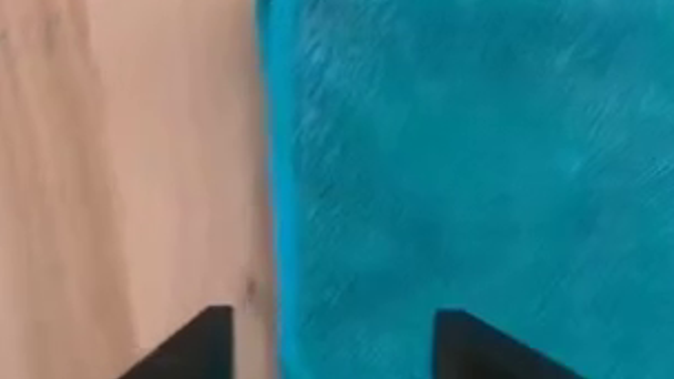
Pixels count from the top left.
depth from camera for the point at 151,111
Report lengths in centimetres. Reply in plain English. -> From the viewpoint of this photo, the point at 151,111 is 18.9 centimetres away.
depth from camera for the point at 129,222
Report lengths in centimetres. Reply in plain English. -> From the viewpoint of this photo, the point at 129,222 is 17.8 centimetres away.
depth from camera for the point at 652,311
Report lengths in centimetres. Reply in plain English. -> From the viewpoint of this photo, the point at 652,311 is 19.4 centimetres away.
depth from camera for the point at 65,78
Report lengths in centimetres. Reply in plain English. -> From the viewpoint of this photo, the point at 65,78 is 18.6 centimetres away.
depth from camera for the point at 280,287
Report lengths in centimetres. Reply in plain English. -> From the viewpoint of this photo, the point at 280,287 is 17.4 centimetres away.
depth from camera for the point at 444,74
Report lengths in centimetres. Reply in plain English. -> From the viewpoint of this photo, the point at 444,74 is 20.2 centimetres away.
